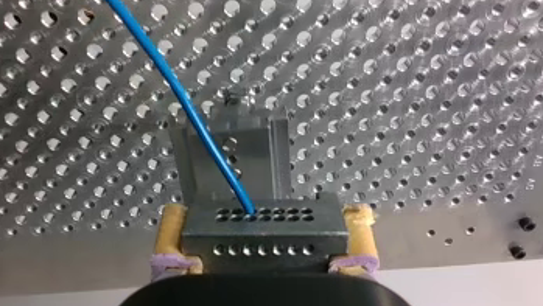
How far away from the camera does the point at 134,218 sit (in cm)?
33.2

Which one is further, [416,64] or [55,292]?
[55,292]

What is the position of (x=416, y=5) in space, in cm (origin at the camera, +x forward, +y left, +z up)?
(26.4, -8.0, 8.2)

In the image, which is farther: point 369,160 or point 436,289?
point 436,289

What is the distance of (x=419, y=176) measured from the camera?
1.081 feet

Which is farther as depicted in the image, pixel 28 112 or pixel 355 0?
pixel 28 112

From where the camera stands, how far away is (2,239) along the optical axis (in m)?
0.34

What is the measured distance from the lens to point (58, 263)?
350 mm

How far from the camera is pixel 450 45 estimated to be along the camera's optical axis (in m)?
0.28

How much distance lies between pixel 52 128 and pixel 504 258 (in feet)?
1.15

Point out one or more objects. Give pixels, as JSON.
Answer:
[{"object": "connector", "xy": [263, 224]}]

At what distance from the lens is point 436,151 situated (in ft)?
1.05

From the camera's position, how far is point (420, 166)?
12.84 inches

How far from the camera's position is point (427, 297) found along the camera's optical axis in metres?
0.42

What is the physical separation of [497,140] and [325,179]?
11.6cm

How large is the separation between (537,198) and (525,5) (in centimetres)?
14.9

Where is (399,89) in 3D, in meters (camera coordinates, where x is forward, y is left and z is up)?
(0.292, -0.079, 0.039)

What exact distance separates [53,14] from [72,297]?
0.765ft
